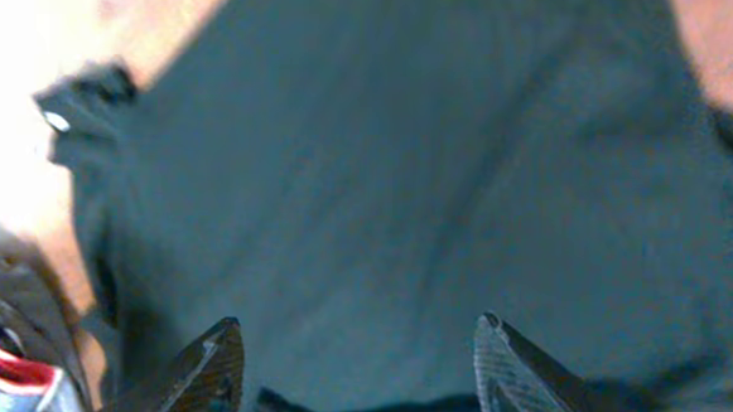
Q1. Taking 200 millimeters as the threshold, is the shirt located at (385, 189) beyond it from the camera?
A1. Yes.

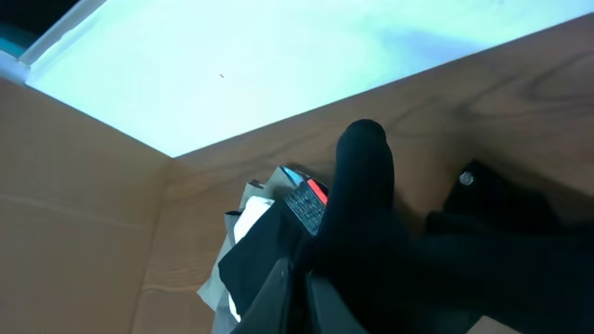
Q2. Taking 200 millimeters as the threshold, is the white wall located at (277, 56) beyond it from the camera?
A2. Yes.

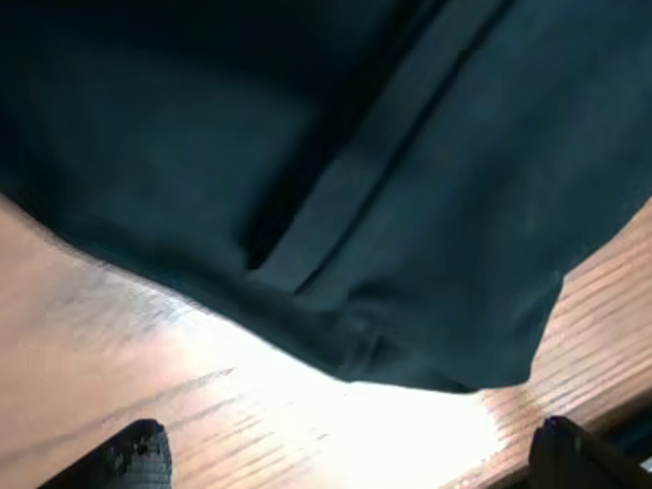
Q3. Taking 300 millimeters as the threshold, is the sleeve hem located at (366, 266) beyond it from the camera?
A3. No.

